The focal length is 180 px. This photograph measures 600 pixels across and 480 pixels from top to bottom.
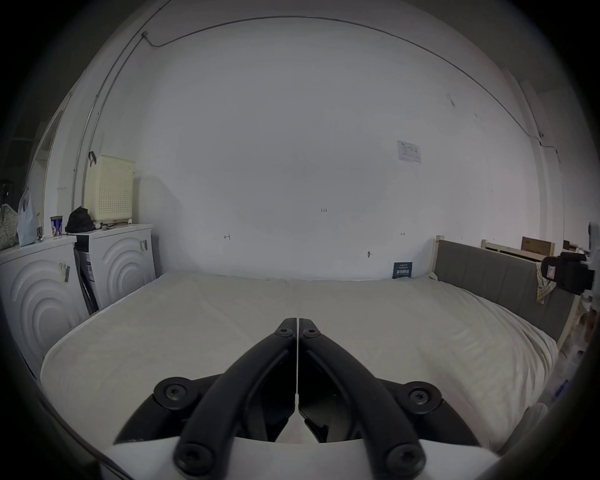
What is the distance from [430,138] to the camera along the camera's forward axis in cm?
107.6

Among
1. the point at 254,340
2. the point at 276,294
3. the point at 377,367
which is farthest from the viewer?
the point at 276,294

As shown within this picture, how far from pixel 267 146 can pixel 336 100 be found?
62.3 centimetres

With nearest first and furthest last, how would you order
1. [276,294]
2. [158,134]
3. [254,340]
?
[254,340] < [276,294] < [158,134]

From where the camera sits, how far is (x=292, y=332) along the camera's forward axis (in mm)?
90

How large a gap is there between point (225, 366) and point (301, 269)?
0.843 meters

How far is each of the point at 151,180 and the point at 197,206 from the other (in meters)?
0.544

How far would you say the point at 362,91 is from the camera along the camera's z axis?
1008 millimetres

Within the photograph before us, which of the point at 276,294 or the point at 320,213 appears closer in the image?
the point at 276,294

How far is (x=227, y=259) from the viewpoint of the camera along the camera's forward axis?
1158 millimetres

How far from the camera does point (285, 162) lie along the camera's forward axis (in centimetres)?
108.7

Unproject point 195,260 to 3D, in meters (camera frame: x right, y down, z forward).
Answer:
(-0.766, 0.140, 1.153)

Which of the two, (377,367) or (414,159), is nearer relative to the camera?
(377,367)

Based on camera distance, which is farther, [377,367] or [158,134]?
[158,134]

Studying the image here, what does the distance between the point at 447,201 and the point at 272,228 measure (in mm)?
1447

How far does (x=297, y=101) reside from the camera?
3.336 ft

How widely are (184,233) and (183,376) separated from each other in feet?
3.490

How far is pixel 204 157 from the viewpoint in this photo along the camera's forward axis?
41.63 inches

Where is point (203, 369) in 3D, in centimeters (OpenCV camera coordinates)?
(-26.1, 34.7, 35.3)

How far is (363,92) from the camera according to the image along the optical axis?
1010mm

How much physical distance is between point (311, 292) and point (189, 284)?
688 millimetres

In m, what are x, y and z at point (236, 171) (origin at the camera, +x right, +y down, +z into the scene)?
(-0.429, -0.463, 1.083)

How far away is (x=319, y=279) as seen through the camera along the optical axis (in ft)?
3.922
